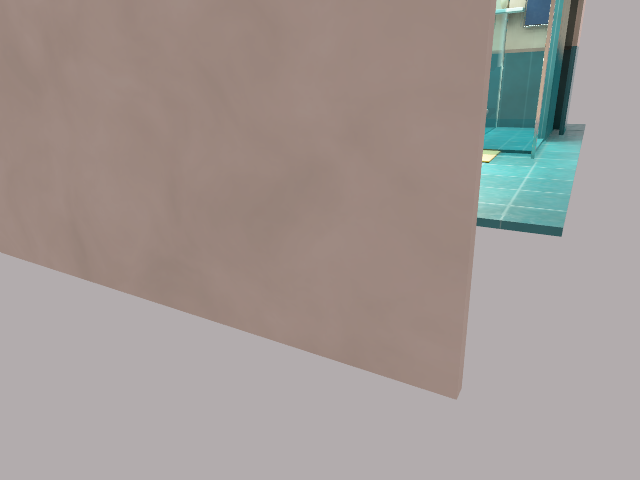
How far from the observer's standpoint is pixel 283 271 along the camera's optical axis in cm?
126.5

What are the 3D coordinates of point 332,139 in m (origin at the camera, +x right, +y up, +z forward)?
(0.030, 0.240, 1.042)

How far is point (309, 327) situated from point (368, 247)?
0.344m

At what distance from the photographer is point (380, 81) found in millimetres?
937

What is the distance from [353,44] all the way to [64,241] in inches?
60.72

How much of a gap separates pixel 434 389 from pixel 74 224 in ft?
4.967

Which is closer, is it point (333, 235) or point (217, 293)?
point (333, 235)

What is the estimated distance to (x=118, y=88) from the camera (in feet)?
4.494

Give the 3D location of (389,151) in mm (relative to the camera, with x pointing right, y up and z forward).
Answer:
(156, 198, 978)

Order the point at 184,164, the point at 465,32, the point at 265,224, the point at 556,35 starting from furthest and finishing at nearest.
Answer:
the point at 556,35, the point at 184,164, the point at 265,224, the point at 465,32

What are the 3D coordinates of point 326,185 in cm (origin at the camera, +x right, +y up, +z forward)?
(1.6, 13.7, 109.3)

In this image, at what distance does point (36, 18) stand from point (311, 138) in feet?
3.692

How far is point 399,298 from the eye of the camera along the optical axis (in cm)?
109.2

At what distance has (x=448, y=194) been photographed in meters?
0.941

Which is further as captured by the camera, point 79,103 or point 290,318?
point 79,103

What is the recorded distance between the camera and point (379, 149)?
989mm

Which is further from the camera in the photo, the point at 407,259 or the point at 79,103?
the point at 79,103

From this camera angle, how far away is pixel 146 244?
156.5 centimetres

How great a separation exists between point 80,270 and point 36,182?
405 mm

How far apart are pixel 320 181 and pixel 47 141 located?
1218 mm

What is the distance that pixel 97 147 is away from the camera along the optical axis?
1525mm

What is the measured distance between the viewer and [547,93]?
4544 millimetres

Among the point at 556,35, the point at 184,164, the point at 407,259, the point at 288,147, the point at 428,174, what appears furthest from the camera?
the point at 556,35
